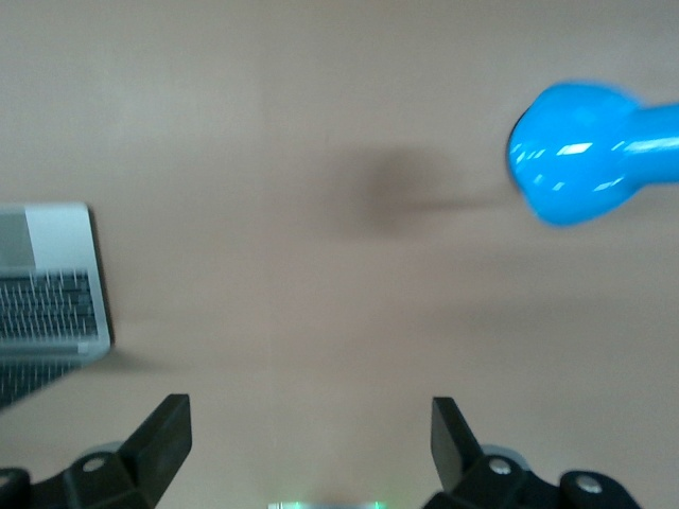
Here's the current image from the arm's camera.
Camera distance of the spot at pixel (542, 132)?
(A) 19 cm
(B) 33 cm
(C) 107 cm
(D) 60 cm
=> B
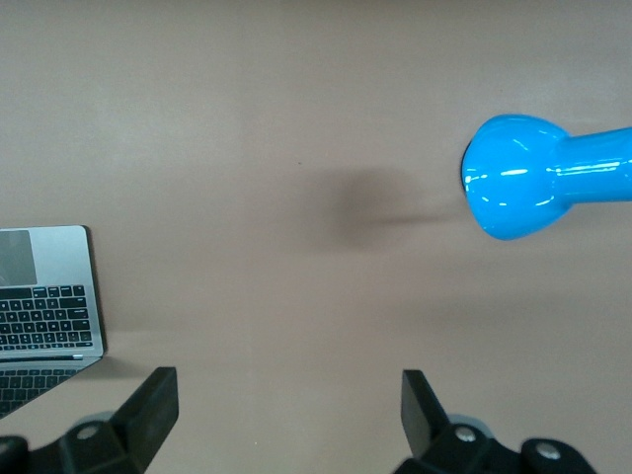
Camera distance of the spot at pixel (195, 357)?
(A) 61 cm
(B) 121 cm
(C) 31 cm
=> A
